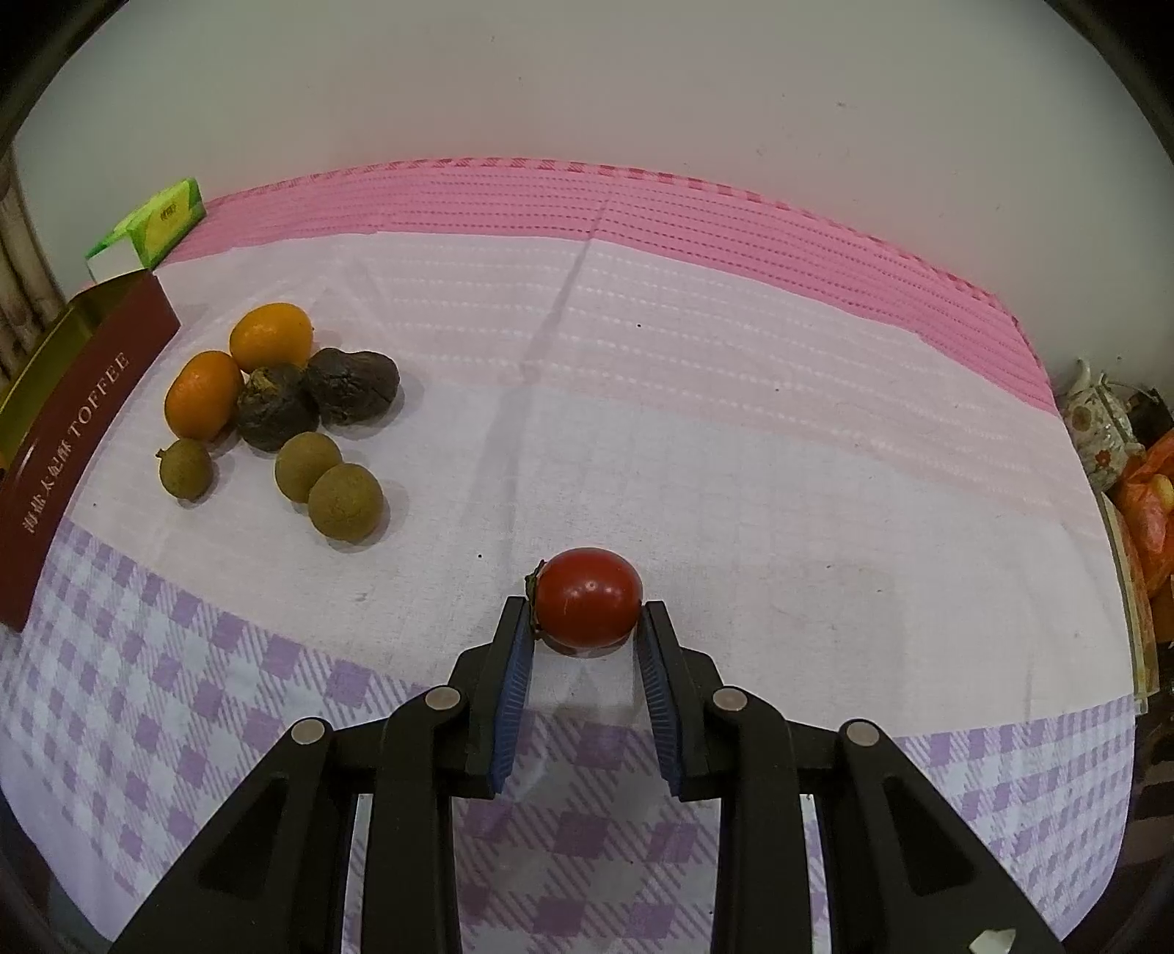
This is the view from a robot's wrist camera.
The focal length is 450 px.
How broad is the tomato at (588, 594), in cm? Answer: Probably around 2.9 centimetres.
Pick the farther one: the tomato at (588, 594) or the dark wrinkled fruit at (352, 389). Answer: The farther one is the dark wrinkled fruit.
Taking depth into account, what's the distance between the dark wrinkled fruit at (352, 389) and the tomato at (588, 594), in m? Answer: Looks like 0.108 metres.
